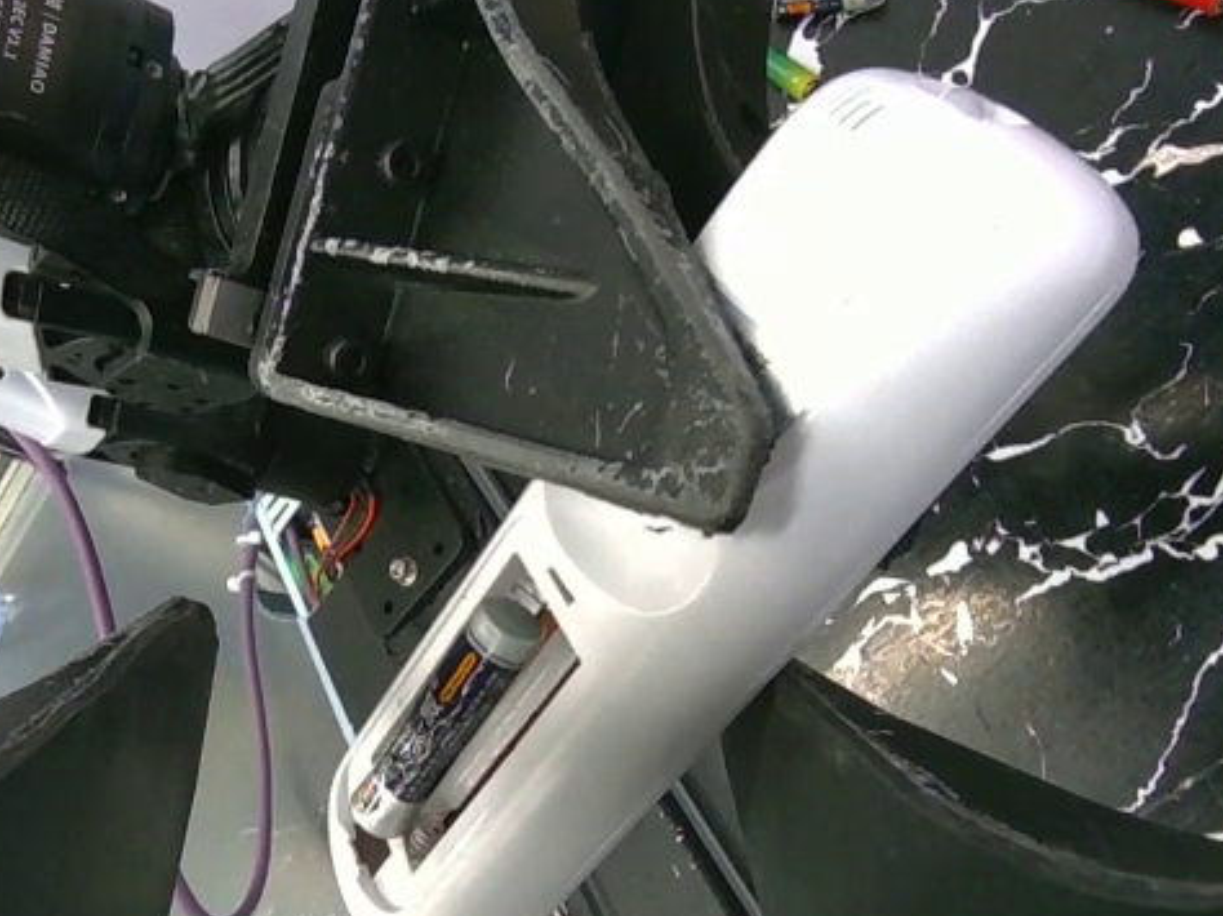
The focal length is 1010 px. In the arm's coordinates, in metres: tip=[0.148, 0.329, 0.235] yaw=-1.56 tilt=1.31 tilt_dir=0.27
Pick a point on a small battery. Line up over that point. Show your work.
Small battery: at (499, 638)
Spot straight below the gripper: (454, 663)
Offset right in the image: about 0.014 m
Offset up in the image: about 0.001 m
Image right, in the arm's axes = (cos(yaw), sin(yaw)) = (cos(-1.56), sin(-1.56)) = (0.011, -1.000)
Image up, in the arm's axes = (-sin(yaw), cos(yaw)) = (1.000, 0.011)
Move = offset right * image right + offset up * image up = 0.014 * (0.011, -1.000) + 0.001 * (1.000, 0.011) = (0.001, -0.014) m
New position = tip + move = (0.148, 0.329) + (0.001, -0.014) = (0.149, 0.315) m
Length of the move = sqrt(0.001^2 + (-0.014)^2) = 0.014 m
Already lined up (within 0.02 m)? 0.014 < 0.02, so yes
